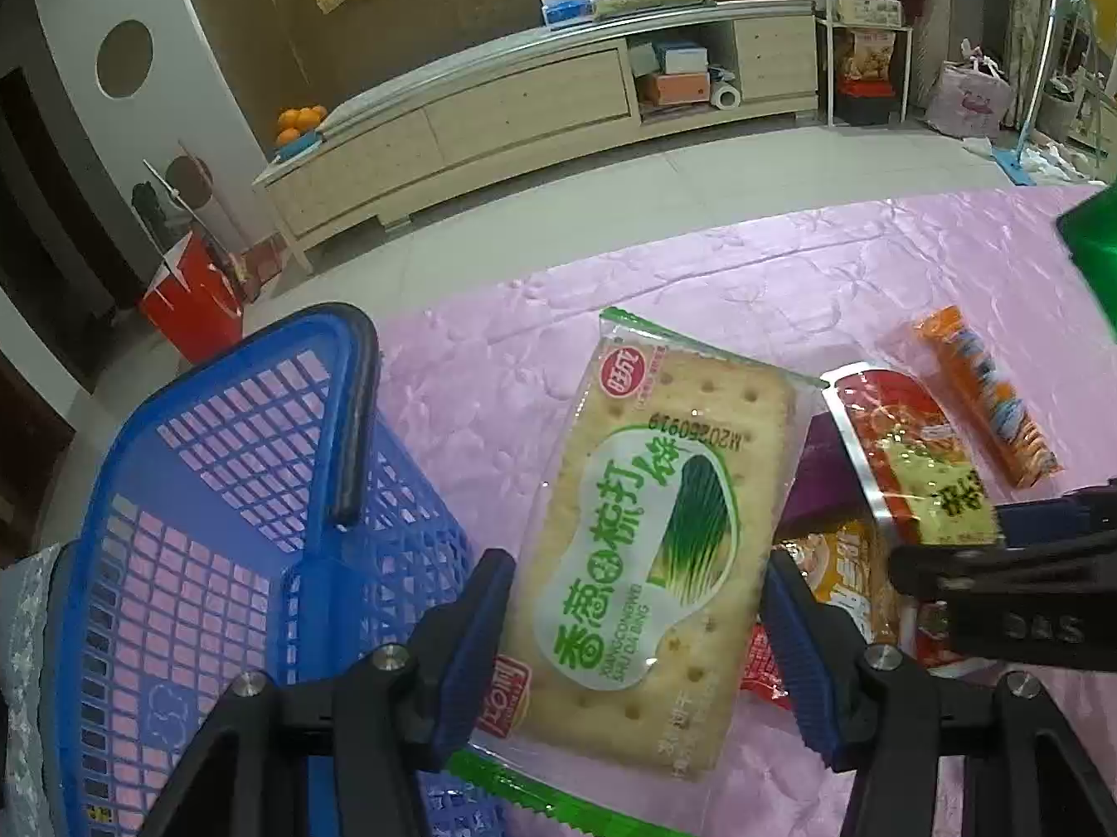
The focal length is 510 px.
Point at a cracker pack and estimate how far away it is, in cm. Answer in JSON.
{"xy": [651, 557], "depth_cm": 11.0}
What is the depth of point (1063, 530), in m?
0.134
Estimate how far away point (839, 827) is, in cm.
13.4
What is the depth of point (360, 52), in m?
1.118
